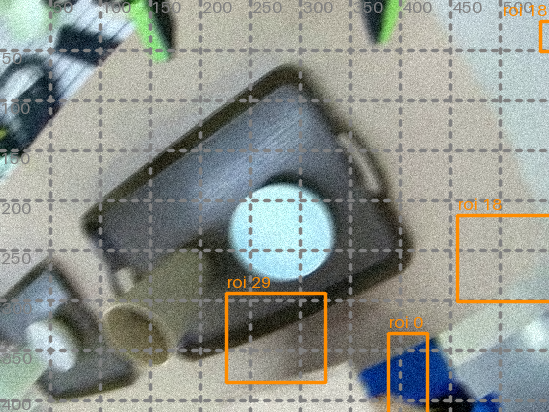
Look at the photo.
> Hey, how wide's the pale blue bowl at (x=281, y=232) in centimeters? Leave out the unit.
11.6
